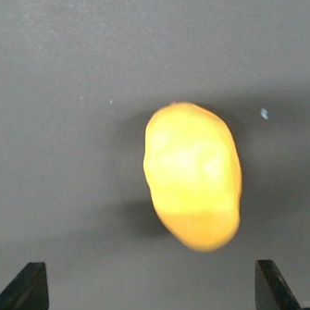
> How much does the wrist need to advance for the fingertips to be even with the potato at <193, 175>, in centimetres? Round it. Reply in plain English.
Along where the gripper points, the separation between its tips and the potato at <193, 175> is 4 cm.
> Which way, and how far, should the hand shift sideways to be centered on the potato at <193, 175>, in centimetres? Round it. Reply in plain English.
The lateral shift required before the jaws line up with the potato at <193, 175> is 2 cm to the right.
